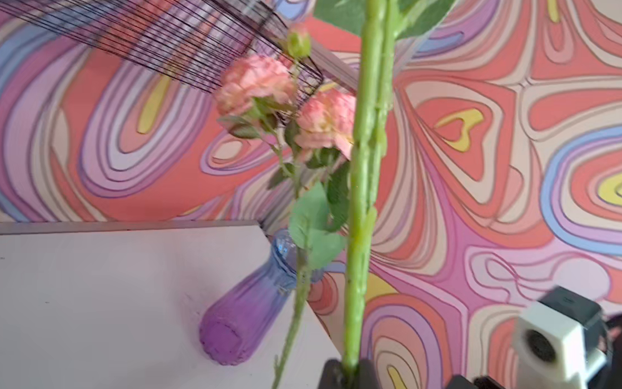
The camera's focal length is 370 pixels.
Q1. Tell me the distance between the camera and pixel x=198, y=340. Reply in plain English.
A1. Pixel x=198, y=340 sits about 0.662 m away.

Q2. Pixel x=112, y=98: how much farther than pixel x=278, y=124? Reply in plain English.
A2. 0.214 m more distance.

Q3. Of pixel x=139, y=9 and pixel x=525, y=193, which one is farther from the camera? Reply in plain English.
A3. Pixel x=525, y=193, I'd say.

